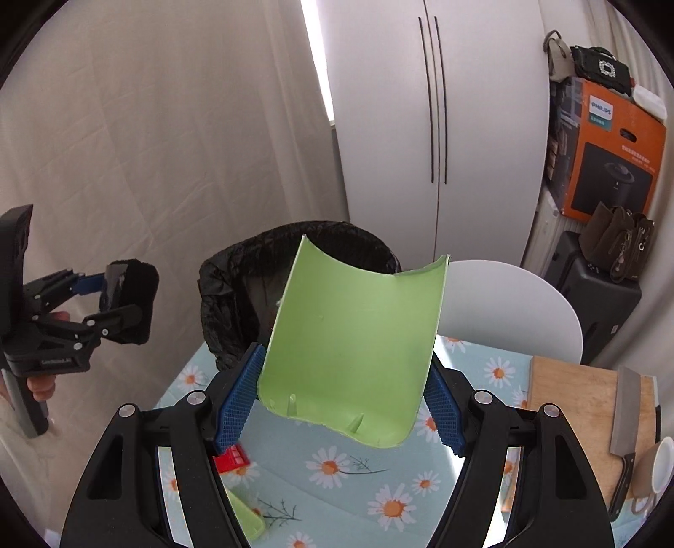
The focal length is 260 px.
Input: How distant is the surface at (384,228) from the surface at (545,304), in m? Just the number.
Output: 1.115
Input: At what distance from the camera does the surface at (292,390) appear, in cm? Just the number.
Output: 10.1
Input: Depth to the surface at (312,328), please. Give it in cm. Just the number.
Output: 10.8
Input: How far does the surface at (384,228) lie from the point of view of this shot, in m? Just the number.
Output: 1.409
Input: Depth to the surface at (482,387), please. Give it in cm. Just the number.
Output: 32.4
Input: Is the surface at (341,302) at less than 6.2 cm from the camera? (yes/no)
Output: no
